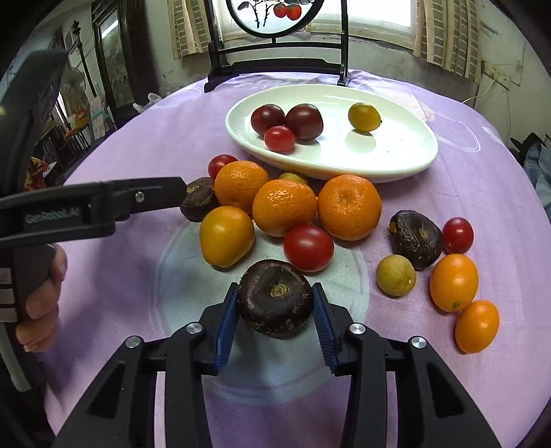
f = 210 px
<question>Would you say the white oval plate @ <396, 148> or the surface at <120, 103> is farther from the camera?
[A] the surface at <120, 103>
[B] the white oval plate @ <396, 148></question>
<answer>[A]</answer>
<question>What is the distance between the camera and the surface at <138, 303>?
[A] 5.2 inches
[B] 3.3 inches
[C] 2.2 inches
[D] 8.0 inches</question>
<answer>[A]</answer>
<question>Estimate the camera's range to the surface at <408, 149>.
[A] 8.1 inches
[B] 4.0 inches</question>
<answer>[A]</answer>
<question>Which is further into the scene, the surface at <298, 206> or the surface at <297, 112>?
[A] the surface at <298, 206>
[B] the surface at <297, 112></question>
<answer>[B]</answer>
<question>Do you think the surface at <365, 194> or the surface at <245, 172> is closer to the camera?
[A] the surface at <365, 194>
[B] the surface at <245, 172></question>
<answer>[A]</answer>
